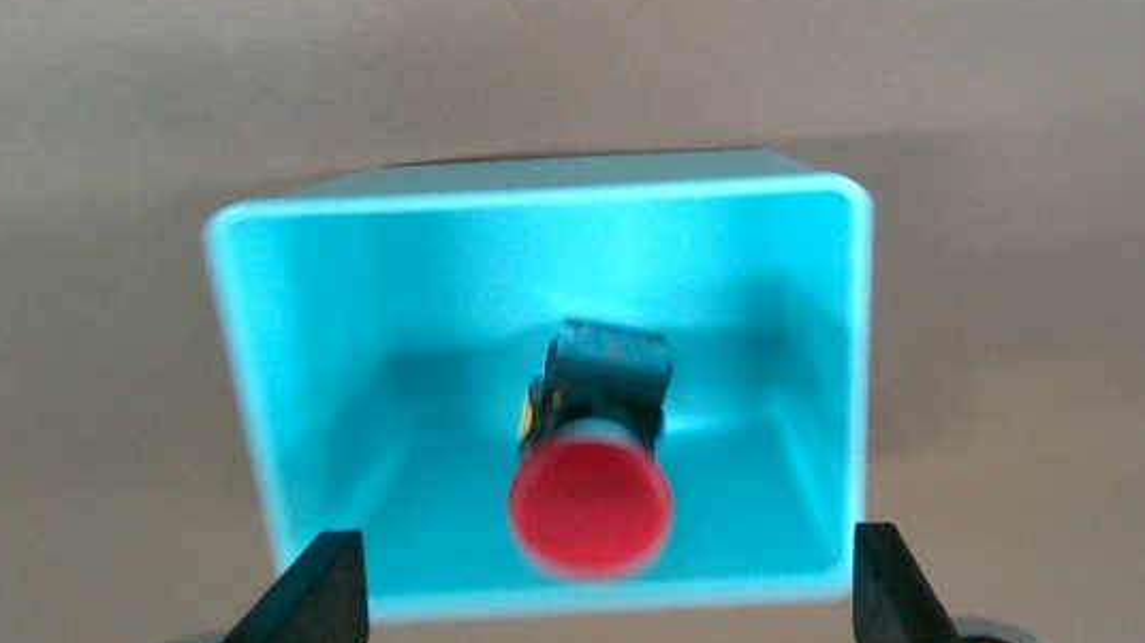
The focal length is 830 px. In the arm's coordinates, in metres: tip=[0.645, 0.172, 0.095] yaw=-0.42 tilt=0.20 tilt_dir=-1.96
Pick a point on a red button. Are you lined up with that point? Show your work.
Red button: at (592, 498)
Where the gripper would land: (621, 458)
Offset right in the picture ≈ -0.007 m
Offset up in the picture ≈ -0.007 m
Picture right, in the arm's axes = (cos(yaw), sin(yaw)) = (cos(-0.42), sin(-0.42)) = (0.913, -0.408)
Picture up, in the arm's axes = (-sin(yaw), cos(yaw)) = (0.408, 0.913)
Move = offset right × picture right + offset up × picture up = -0.007 × (0.913, -0.408) + (-0.007) × (0.408, 0.913) = (-0.009, -0.004) m
Target = tip + move = (0.645, 0.172) + (-0.009, -0.004) = (0.636, 0.168) m
Length of the move = √((-0.009)² + (-0.004)²) = 0.010 m
Lined up (within 0.02 m)? 0.010 < 0.02, so yes
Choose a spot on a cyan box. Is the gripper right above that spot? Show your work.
Cyan box: at (276, 353)
Where the gripper would land: (621, 458)
Offset right in the picture ≈ -0.084 m
Offset up in the picture ≈ 0.023 m
Picture right, in the arm's axes = (cos(yaw), sin(yaw)) = (cos(-0.42), sin(-0.42)) = (0.913, -0.408)
Picture up, in the arm's axes = (-sin(yaw), cos(yaw)) = (0.408, 0.913)
Move = offset right × picture right + offset up × picture up = -0.084 × (0.913, -0.408) + 0.023 × (0.408, 0.913) = (-0.067, 0.055) m
Target = tip + move = (0.645, 0.172) + (-0.067, 0.055) = (0.578, 0.227) m
Length of the move = √((-0.067)² + 0.055²) = 0.087 m
Lined up (within 0.02 m)? 0.087 ≥ 0.02, so no
